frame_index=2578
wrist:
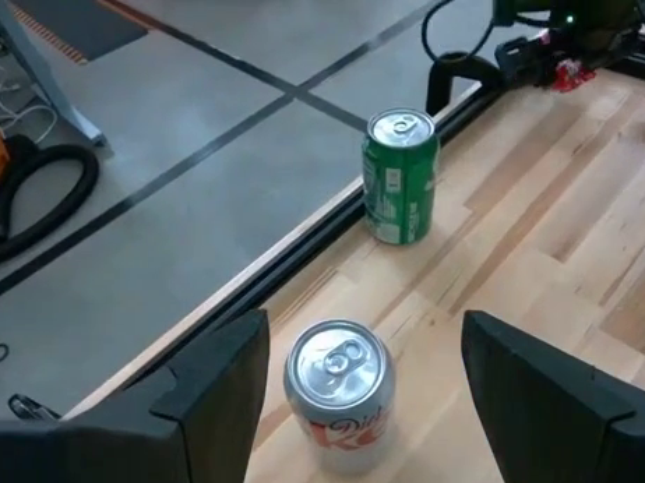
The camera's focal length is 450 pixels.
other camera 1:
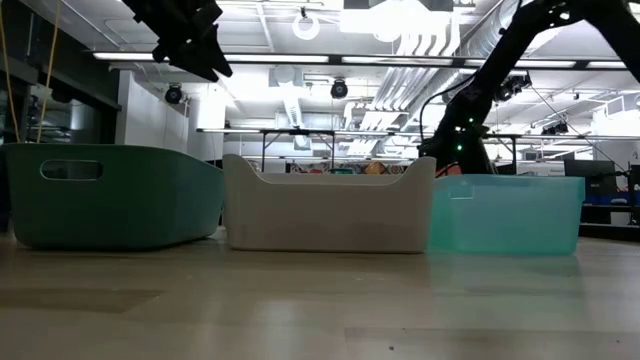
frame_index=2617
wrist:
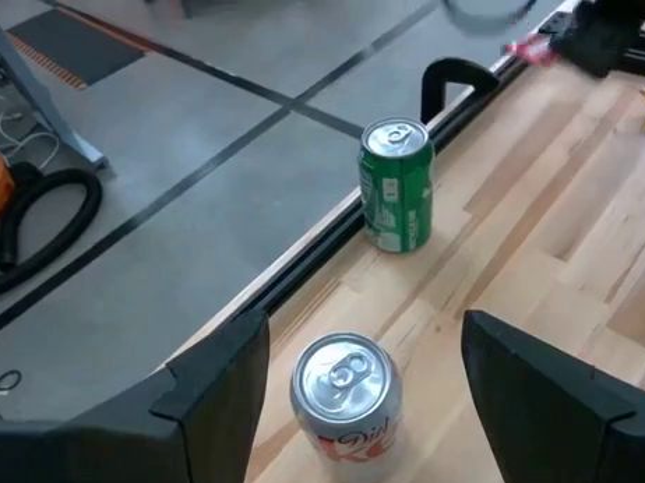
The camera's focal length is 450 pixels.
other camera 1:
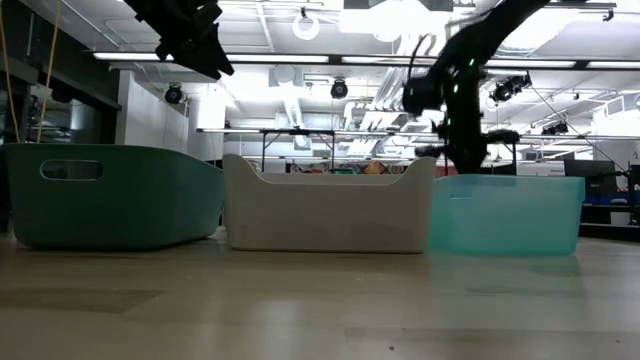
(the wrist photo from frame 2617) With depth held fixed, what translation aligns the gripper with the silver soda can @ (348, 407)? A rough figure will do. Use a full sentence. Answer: To line the gripper up with the silver soda can @ (348, 407), it should move 1 millimeter to the left and 101 millimeters down.
